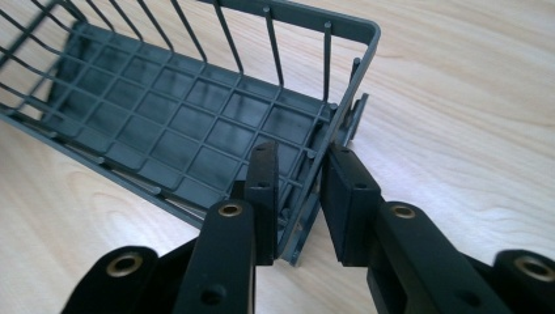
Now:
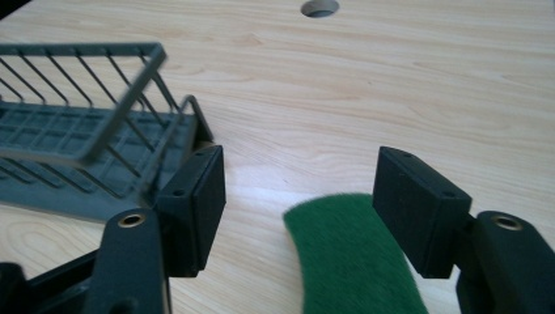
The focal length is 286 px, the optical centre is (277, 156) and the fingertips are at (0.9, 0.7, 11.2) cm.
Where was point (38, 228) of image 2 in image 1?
[123, 208]
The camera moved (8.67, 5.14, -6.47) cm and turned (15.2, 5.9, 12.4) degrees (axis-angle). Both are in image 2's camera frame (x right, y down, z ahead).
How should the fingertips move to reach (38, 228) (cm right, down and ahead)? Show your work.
Match in image 1: (123, 208)
Lens distortion: small
Corrected for the turn = (123, 208) rotated by (-15.2, -5.9, -12.4) degrees = (89, 342)
Parallax in y = 342 - 228 = 114 px
Pixels from centre = 342 - 156 = 186 px
Depth = (focal length × move down - pixels from centre × move ahead) / parallax = (286 × 5.14 - 186 × (-6.47)) / 114 = (1470.04 - (-1203.42)) / 114 = 2673.46 / 114 = 23.5 cm
Right of the camera ≈ -19.9 cm
Down from the camera ≈ 5.9 cm
Offset = (right, down, depth) - fingertips = (-19.9, 5.9, 23.5) - (0.9, 0.7, 11.2) = (-20.8, 5.2, 12.3) cm
If I closed now, would that point be between the fingertips? no
